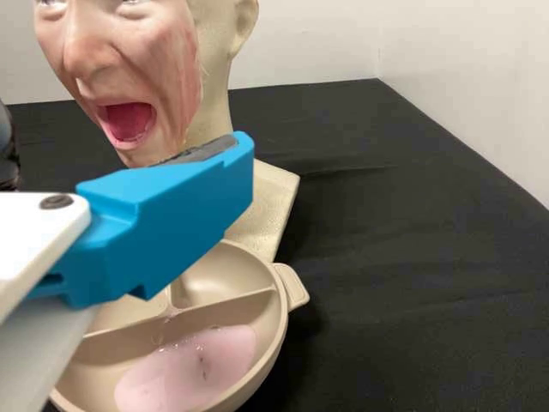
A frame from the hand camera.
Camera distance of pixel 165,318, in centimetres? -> about 28 cm
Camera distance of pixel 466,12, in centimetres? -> about 60 cm
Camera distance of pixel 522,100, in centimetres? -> about 48 cm
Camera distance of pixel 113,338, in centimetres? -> about 28 cm
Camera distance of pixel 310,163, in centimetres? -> about 59 cm
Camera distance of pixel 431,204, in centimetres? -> about 47 cm
